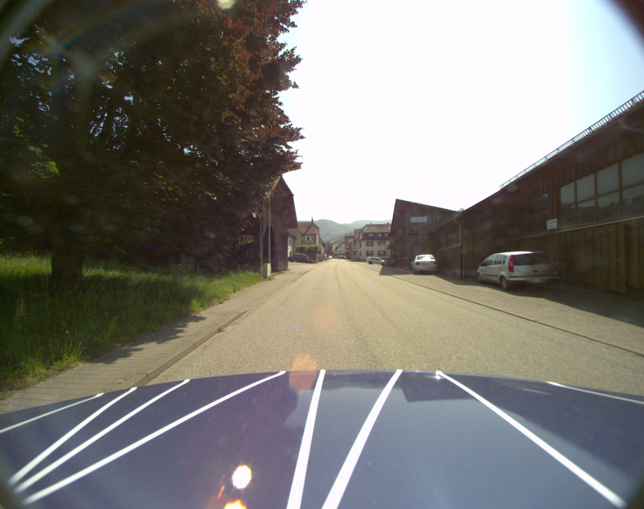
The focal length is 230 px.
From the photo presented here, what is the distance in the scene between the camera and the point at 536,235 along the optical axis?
10990 millimetres

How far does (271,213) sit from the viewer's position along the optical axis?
1687 centimetres

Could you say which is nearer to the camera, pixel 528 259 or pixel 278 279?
pixel 528 259

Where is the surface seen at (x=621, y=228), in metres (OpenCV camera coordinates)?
(9.14, -0.88, 6.94)

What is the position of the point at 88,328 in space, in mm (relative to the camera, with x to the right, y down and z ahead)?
(-3645, 1110, 3507)

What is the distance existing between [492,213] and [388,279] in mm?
7339

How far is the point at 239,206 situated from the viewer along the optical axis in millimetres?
5675

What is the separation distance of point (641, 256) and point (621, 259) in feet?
1.72

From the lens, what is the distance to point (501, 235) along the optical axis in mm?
13451

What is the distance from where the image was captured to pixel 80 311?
4.22 meters

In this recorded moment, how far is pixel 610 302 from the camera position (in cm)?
709

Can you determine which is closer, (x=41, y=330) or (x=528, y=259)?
(x=41, y=330)

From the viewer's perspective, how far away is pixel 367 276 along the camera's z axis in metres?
17.5

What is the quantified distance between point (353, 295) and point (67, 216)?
831cm

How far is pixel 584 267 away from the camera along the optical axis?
8205 millimetres

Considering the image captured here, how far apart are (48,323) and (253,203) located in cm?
494

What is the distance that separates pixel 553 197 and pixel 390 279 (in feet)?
29.5

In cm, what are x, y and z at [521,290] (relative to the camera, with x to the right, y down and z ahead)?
(842, 144, 962)

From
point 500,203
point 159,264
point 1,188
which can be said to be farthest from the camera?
point 159,264

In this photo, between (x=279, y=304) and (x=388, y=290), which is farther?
(x=388, y=290)

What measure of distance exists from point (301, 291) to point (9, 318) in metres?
8.16

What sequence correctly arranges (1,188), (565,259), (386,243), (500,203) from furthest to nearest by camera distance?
(386,243) → (500,203) → (565,259) → (1,188)

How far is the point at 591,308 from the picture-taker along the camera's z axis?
680 centimetres
